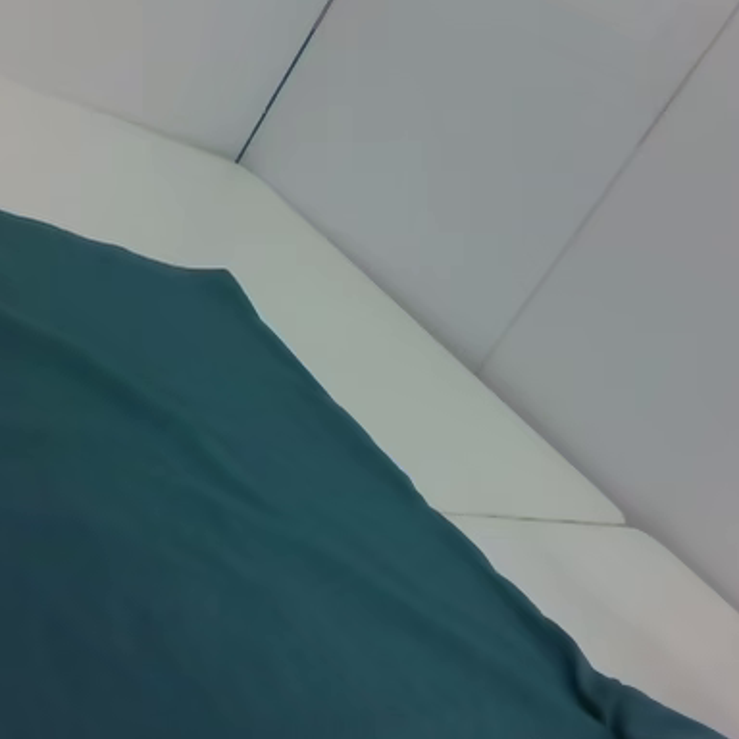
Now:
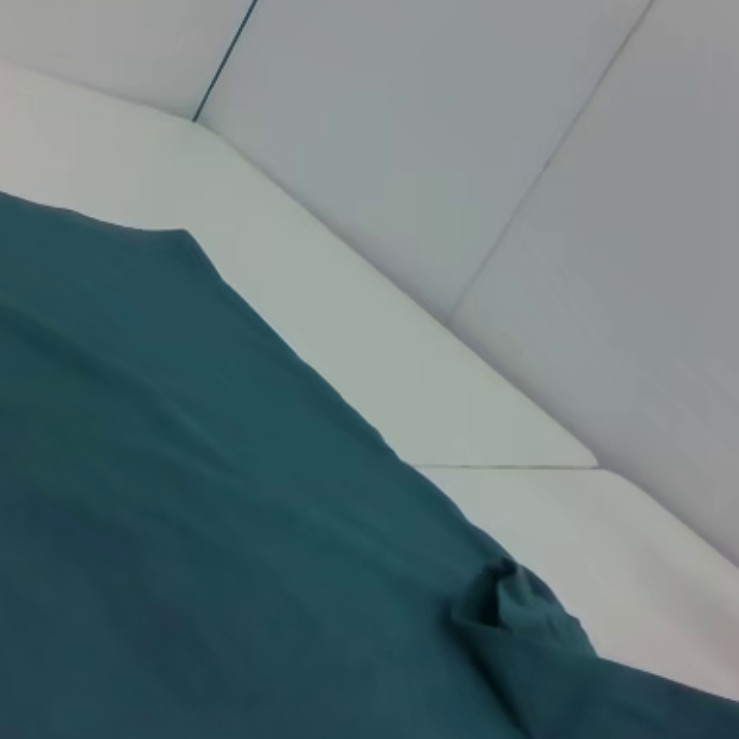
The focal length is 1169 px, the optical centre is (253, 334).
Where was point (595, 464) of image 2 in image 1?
[623, 521]
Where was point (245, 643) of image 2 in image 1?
[276, 681]
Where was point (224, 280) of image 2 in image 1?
[262, 320]
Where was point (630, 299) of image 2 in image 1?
[663, 358]
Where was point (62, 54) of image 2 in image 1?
[113, 92]
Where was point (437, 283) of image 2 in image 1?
[471, 333]
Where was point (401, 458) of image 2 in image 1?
[432, 507]
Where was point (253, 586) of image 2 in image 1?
[285, 624]
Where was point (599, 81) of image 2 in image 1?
[640, 142]
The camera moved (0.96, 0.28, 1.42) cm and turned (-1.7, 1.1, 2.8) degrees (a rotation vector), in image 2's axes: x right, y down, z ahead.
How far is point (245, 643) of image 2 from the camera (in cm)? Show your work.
Match in image 1: (276, 681)
Lens distortion: small
With the camera's turn undone = (276, 681) rotated by (1.7, -1.1, -2.8) degrees = (269, 643)
Parallax in x = 269 − 245 = 24 px
Pixels from centre = 269 − 253 = 16 px
Depth = (focal length × move right − pixels from centre × move ahead) ÷ parallax = (1169 × 0.96 − 16 × 1.42) ÷ 24 = (1122.24 − 22.72) ÷ 24 = 1099.52 ÷ 24 = 45.8 cm
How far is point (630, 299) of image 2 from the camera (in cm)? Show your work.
Match in image 1: (663, 358)
Lens distortion: small
With the camera's turn undone = (663, 358) rotated by (1.7, -1.1, -2.8) degrees = (638, 304)
Parallax in x = 638 − 630 = 8 px, too small to triangulate
Depth ≈ 94.3 cm
